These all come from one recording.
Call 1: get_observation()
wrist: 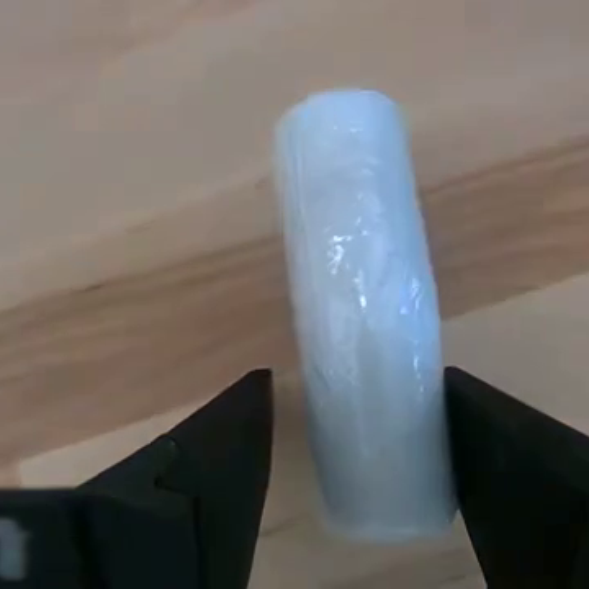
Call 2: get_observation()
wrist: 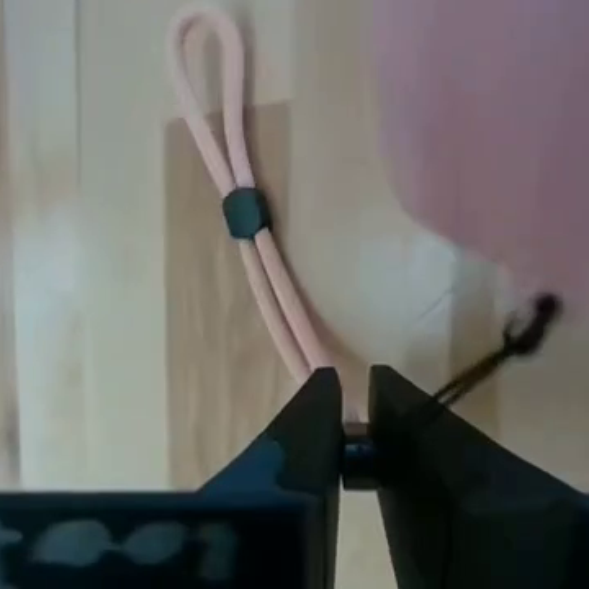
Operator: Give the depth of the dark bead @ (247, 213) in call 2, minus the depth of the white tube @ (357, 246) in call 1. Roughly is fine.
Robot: 4cm.
